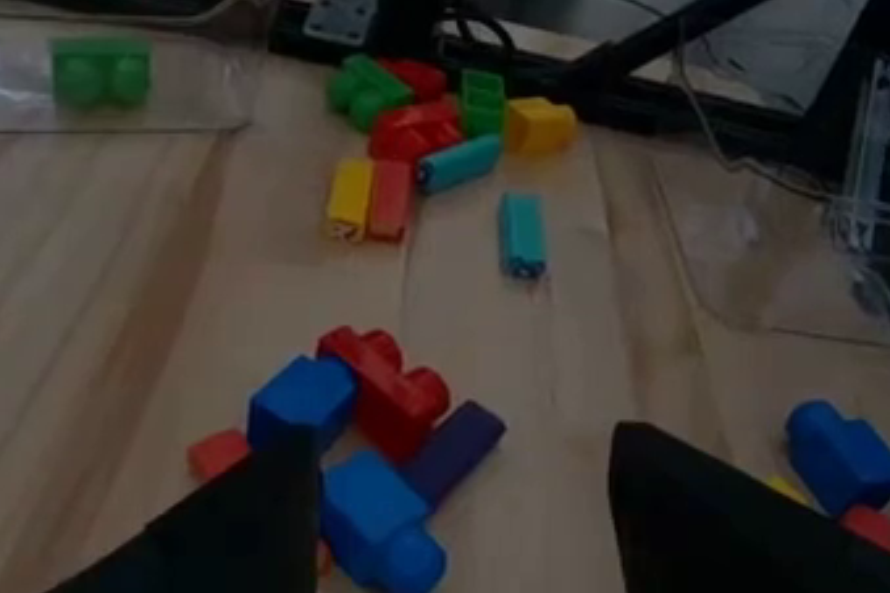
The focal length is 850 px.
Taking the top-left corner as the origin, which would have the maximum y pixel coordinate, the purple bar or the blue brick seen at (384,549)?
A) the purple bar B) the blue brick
B)
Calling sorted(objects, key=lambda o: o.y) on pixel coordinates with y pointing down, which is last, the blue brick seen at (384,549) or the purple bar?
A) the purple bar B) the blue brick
B)
